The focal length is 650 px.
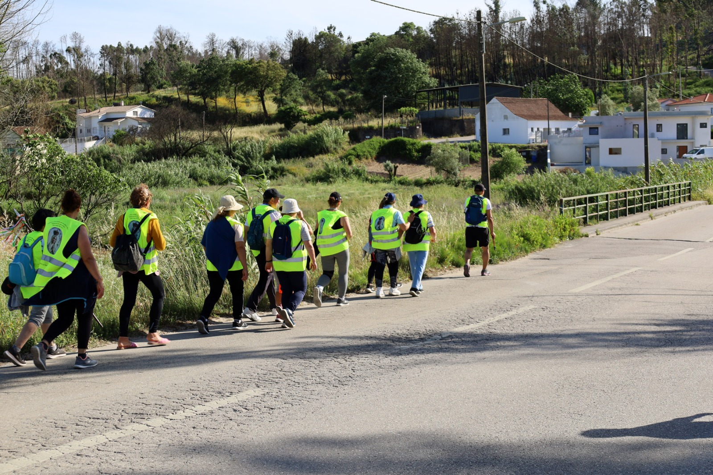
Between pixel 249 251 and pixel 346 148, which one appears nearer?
pixel 249 251

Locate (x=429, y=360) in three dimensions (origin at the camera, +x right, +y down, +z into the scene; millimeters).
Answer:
(757, 1272, 6738)

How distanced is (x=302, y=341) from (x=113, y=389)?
2391 millimetres

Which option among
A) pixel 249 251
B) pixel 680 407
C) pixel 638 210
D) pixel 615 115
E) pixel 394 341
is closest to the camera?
pixel 680 407

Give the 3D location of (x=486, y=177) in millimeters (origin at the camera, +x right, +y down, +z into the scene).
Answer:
(3914, -1800, 19594)

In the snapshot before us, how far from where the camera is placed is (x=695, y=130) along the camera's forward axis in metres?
70.3

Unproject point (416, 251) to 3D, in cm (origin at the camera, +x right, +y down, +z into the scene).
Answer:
(100, 24, 1086)

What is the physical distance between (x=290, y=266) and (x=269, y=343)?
116 cm

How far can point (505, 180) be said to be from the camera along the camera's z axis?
37719 millimetres

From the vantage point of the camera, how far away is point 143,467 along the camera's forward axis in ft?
13.8

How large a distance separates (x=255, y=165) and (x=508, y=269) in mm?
53561

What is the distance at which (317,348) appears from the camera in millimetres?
7316

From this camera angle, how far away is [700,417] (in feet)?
16.4

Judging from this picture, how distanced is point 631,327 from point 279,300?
4593 millimetres

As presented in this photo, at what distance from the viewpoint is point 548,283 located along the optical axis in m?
11.9

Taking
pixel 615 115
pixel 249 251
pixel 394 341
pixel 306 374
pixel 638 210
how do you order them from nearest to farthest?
pixel 306 374, pixel 394 341, pixel 249 251, pixel 638 210, pixel 615 115

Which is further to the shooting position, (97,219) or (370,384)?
(97,219)

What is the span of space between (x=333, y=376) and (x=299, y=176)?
57.9 m

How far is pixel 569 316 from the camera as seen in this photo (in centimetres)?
895

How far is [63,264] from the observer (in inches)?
255

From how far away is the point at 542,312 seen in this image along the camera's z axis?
926 cm

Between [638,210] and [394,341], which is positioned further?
[638,210]

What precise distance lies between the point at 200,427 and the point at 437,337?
3.58 meters
